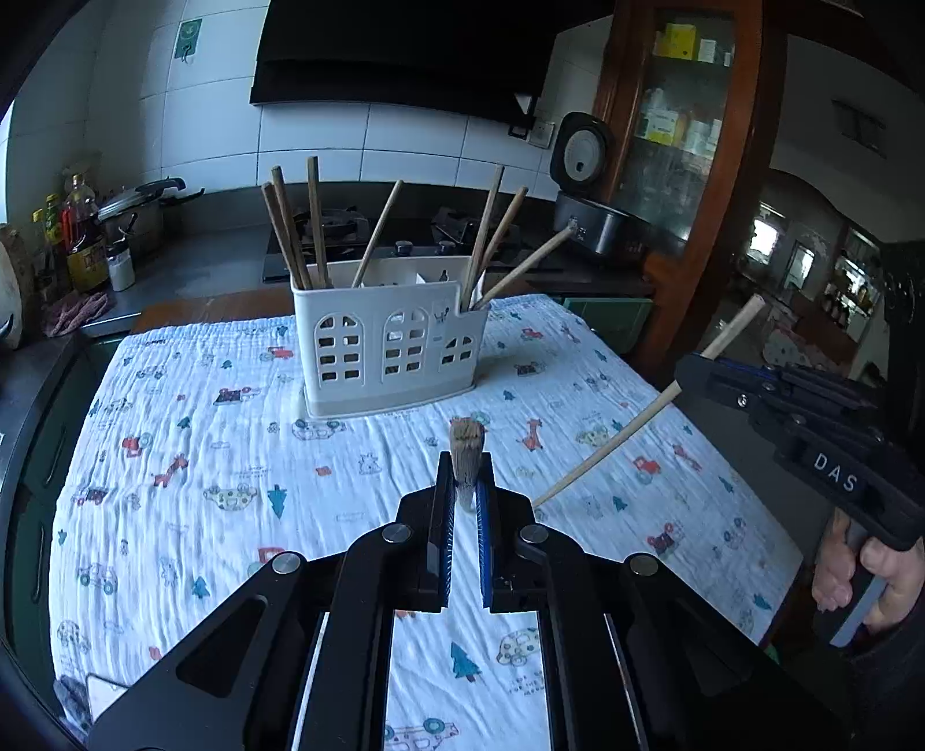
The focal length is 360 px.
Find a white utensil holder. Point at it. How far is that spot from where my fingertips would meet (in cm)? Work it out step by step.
Where the fingertips would meet: pixel (465, 466), depth ≈ 13.1 cm
White utensil holder: pixel (393, 342), depth ≈ 32.6 cm
Ahead = object depth − fingertip depth = 32.6 − 13.1 = 19.5 cm
Right of the fingertips ≈ -6.8 cm
Down from the fingertips ≈ -6.3 cm
Straight-line distance = √(ahead² + right² + down²) = √(19.5² + (-6.8)² + (-6.3)²) = 21.6 cm
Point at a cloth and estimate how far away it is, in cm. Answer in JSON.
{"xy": [203, 468], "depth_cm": 25.9}
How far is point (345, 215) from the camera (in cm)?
84.2
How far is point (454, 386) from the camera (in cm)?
40.5
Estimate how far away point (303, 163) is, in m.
0.860
